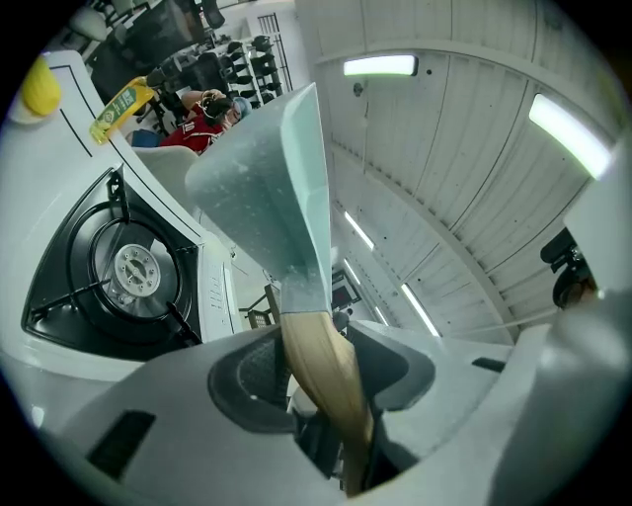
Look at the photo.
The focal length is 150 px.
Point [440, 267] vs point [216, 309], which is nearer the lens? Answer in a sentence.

Point [216, 309] is the nearer one.

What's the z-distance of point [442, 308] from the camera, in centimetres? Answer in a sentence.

Point [442, 308] sits about 222 centimeters away.

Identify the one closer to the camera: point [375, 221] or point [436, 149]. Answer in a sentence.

The closer one is point [436, 149].

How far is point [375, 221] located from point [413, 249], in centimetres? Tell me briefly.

About 112 centimeters.

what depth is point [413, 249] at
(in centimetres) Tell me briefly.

Estimated at 245 centimeters.

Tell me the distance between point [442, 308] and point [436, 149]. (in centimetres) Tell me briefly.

Roughly 265 centimeters.

